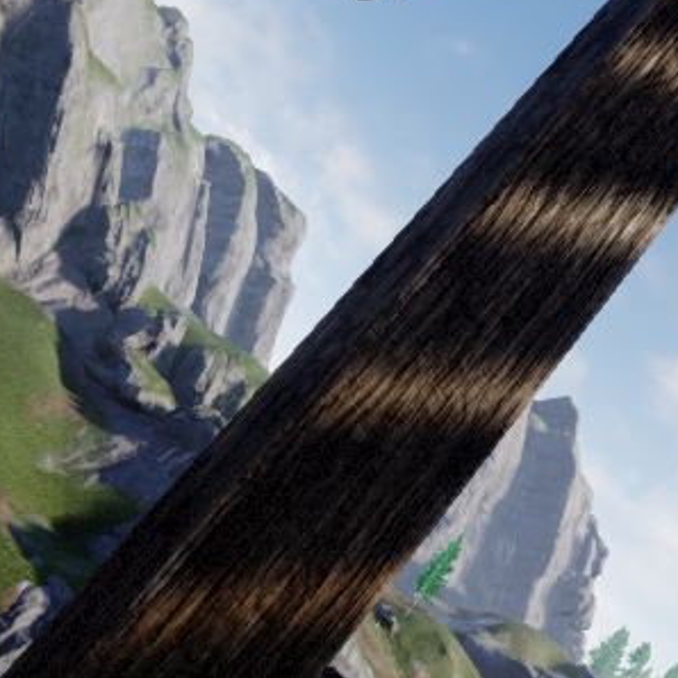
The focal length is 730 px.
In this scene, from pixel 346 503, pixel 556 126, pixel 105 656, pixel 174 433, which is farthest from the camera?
pixel 174 433

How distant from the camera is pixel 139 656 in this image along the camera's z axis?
1209 millimetres

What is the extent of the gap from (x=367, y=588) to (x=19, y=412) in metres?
66.9

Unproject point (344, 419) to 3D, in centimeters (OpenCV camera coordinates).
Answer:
(1, 14, 132)

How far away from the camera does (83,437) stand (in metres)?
66.3

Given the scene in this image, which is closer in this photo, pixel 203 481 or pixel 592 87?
pixel 203 481

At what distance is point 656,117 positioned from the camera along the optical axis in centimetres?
155

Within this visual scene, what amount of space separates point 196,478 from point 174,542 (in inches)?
5.9

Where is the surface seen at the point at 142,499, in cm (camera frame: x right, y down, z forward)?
(-1660, 1307, 6184)

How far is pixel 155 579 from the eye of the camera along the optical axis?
3.98ft

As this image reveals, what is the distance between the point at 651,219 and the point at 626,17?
46cm

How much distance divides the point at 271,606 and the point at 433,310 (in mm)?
590

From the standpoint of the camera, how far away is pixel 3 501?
5105 centimetres

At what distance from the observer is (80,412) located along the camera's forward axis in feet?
226

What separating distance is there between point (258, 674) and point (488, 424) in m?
0.60

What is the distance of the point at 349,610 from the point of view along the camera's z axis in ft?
4.47

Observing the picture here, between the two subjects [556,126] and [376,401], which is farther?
[556,126]

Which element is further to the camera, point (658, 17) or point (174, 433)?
point (174, 433)

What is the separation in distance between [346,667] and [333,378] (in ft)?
174

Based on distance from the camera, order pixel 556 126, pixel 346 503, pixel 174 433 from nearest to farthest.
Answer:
1. pixel 346 503
2. pixel 556 126
3. pixel 174 433

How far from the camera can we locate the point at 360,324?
4.52 ft

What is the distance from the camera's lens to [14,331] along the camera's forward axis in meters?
69.9

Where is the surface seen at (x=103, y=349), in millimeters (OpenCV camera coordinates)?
(-25733, 823, 78357)
